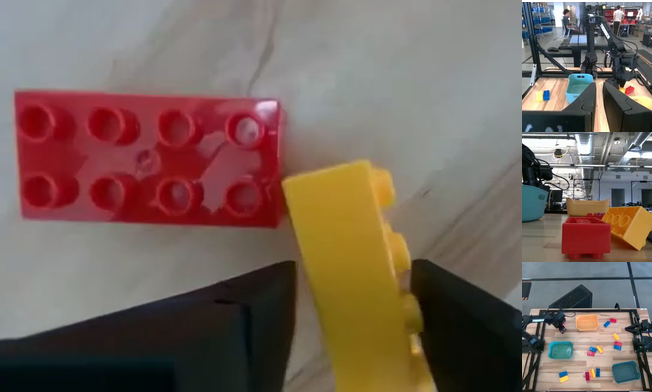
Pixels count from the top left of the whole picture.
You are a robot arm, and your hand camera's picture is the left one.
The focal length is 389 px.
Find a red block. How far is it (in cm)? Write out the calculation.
Pixel: (149, 158)
Edge pixels: (17, 154), (282, 163)
Apparent span = √((282 − 17)² + (163 − 154)²) = 265 px
Actual span ≈ 6.2 cm
Distance = focal length × actual span / apparent span = 389 × 6.2 / 265 = 9.1 cm
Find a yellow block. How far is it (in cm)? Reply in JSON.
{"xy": [354, 279], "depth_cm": 8.6}
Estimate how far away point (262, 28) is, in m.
0.103
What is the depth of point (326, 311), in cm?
8.7
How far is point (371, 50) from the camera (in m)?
0.104
